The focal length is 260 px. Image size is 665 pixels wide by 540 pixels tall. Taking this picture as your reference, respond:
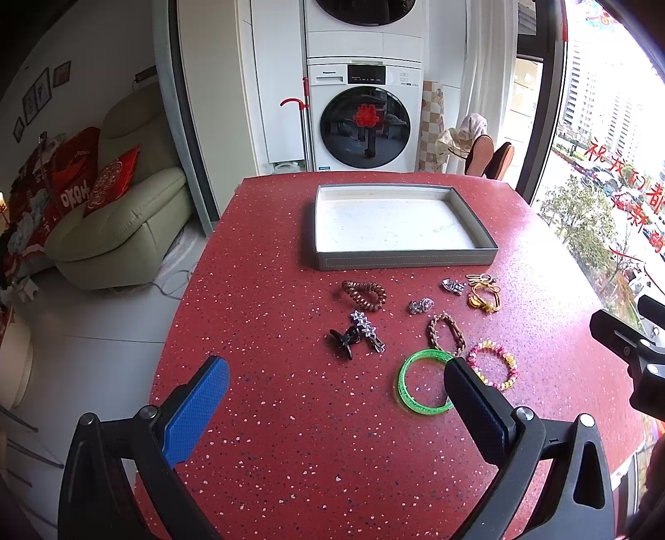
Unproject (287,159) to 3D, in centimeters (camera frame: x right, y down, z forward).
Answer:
(-27.4, -71.3, 132.5)

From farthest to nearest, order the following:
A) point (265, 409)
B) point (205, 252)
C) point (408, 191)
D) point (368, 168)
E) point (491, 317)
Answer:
point (368, 168) > point (408, 191) > point (205, 252) > point (491, 317) > point (265, 409)

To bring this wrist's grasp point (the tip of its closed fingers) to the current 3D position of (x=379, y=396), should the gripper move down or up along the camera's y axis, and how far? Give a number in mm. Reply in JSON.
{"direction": "down", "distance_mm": 81}

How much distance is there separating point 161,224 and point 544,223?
1.35m

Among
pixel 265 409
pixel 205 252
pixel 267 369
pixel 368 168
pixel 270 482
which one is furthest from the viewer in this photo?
pixel 368 168

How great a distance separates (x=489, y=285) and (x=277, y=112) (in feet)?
4.28

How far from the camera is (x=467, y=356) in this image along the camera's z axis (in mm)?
267

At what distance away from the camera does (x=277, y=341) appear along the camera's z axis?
0.963 ft

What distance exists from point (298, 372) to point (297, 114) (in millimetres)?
1323

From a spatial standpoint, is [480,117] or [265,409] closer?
[265,409]

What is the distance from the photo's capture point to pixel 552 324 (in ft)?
0.93

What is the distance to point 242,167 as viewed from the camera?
1046mm

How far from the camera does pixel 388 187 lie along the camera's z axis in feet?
1.59

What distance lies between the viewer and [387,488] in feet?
0.59

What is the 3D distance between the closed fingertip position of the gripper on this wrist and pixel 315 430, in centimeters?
14.4

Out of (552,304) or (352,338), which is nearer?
(352,338)

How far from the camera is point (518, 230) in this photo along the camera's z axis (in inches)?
17.21

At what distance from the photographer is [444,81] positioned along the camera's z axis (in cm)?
103.0

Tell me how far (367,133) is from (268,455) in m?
1.41

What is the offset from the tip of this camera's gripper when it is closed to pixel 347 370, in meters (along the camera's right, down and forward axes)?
(0.013, 0.059, 0.137)

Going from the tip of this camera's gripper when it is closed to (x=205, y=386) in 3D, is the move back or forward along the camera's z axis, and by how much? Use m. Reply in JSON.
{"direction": "back", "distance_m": 0.045}

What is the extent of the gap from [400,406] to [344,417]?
0.06m

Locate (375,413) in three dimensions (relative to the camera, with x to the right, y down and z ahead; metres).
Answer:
(0.040, 0.130, 0.234)

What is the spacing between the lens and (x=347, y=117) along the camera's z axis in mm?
1131

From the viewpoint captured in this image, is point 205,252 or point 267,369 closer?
point 267,369

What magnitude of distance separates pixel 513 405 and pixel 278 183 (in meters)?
0.62

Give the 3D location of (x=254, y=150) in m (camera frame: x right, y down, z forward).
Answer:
(-0.365, -0.598, 1.000)
